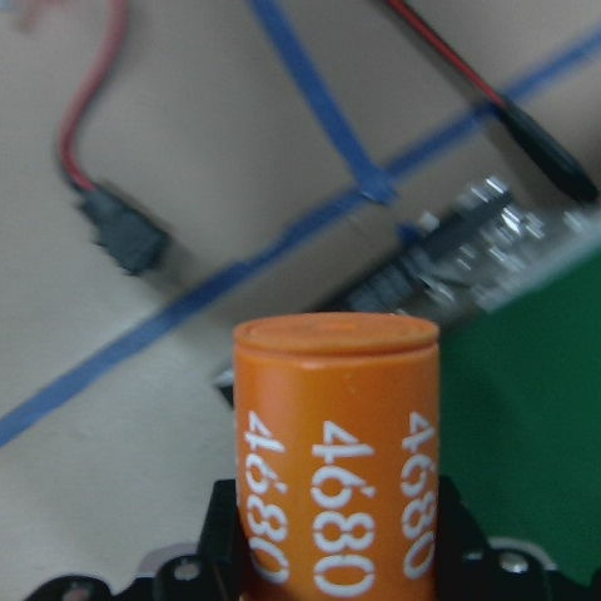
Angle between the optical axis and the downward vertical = 10°
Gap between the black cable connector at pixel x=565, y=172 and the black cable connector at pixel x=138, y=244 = 5.7 inches
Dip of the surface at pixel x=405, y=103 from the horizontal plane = 0°
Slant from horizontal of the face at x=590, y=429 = 4°
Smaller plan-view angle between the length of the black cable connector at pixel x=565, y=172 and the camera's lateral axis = 48°
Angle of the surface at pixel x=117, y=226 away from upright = 81°
